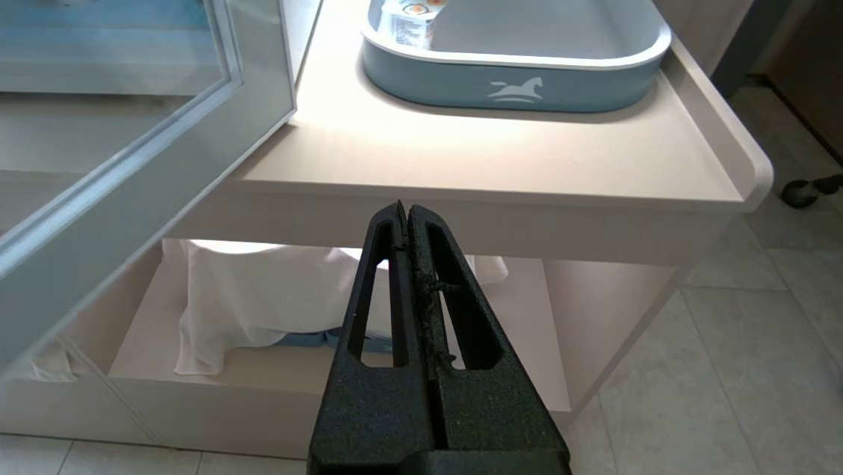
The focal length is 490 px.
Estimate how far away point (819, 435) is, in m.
1.212
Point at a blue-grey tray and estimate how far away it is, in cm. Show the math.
Pixel: (515, 89)
Opposite edges: (365, 44), (669, 44)
Apparent size = 669 − 365 = 304 px
Real size ≈ 32.2 cm
Depth = focal length × real size ÷ apparent size = 490 × 32.2 ÷ 304 = 51.9 cm
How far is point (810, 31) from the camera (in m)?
2.011
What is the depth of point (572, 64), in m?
0.487
